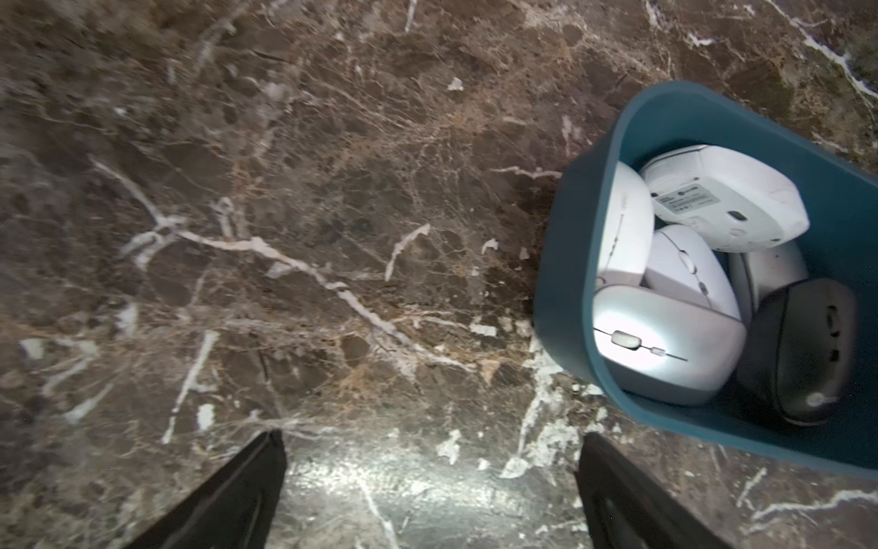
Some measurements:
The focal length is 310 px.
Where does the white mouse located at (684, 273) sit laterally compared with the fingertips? Best guess: 168 millimetres to the right.
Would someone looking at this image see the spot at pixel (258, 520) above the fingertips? No.
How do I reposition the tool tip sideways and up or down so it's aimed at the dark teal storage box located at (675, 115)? Correction is 139 millimetres to the right and 84 millimetres up.
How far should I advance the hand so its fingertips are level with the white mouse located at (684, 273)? 117 millimetres from the fingertips.
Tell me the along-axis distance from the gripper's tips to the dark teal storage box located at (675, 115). Something like 130 millimetres.
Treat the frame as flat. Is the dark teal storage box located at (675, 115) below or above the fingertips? In the frame, the dark teal storage box located at (675, 115) is above the fingertips.
